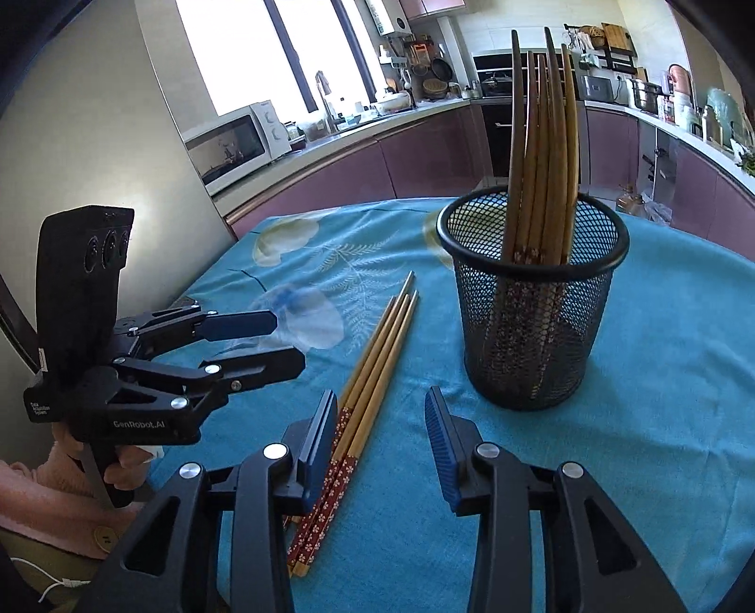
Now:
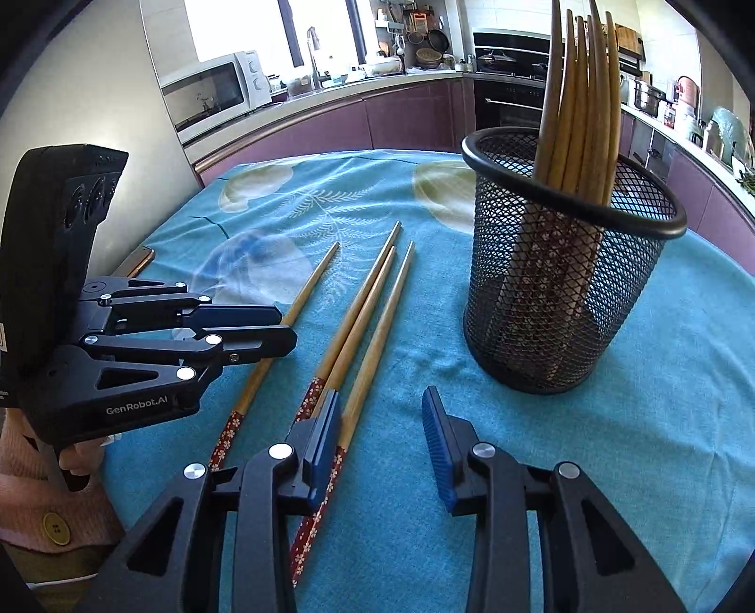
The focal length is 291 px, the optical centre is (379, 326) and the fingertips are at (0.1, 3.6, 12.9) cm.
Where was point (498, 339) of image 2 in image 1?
[488, 367]
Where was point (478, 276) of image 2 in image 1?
[468, 319]
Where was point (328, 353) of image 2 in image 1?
[347, 385]
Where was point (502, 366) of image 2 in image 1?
[493, 388]
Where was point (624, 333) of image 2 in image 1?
[609, 348]
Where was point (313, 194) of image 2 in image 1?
[338, 248]
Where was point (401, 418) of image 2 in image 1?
[412, 435]
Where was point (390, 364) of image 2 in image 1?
[404, 394]
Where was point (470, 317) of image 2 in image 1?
[466, 350]
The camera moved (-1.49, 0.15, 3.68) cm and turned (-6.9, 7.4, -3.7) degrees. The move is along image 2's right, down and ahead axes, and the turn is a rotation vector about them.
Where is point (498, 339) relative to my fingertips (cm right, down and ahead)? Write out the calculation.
Match in image 1: (488, 367)
Lens distortion: small
Corrected for the turn = (488, 367) rotated by (6.9, -7.4, 3.7) degrees = (444, 336)
Disparity in x = 444 − 498 = -54 px
Pixels from centre = 444 − 379 = 65 px
Depth = (focal length × move right − pixels from centre × move ahead) ÷ disparity = (291 × (-1.49) − 65 × 3.68) ÷ (-54) = (-433.59 − 239.2) ÷ (-54) = -672.79 ÷ (-54) = 12.5 cm
Right of the camera ≈ 5.4 cm
Down from the camera ≈ 0.6 cm
From the fingertips = (right, down, depth) − fingertips = (5.4, 0.6, 12.5) − (0.1, 3.6, 12.9) = (5.3, -3.0, -0.4) cm
Between the fingers? no
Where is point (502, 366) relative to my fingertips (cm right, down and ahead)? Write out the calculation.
Match in image 1: (493, 388)
Lens distortion: small
Corrected for the turn = (493, 388) rotated by (6.9, -7.4, 3.7) degrees = (447, 356)
Disparity in x = 447 − 502 = -55 px
Pixels from centre = 447 − 379 = 68 px
Depth = (focal length × move right − pixels from centre × move ahead) ÷ disparity = (291 × (-1.49) − 68 × 3.68) ÷ (-55) = (-433.59 − 250.24) ÷ (-55) = -683.83 ÷ (-55) = 12.4 cm
Right of the camera ≈ 5.6 cm
Down from the camera ≈ 1.8 cm
From the fingertips = (right, down, depth) − fingertips = (5.6, 1.8, 12.4) − (0.1, 3.6, 12.9) = (5.5, -1.8, -0.5) cm
Between the fingers? no
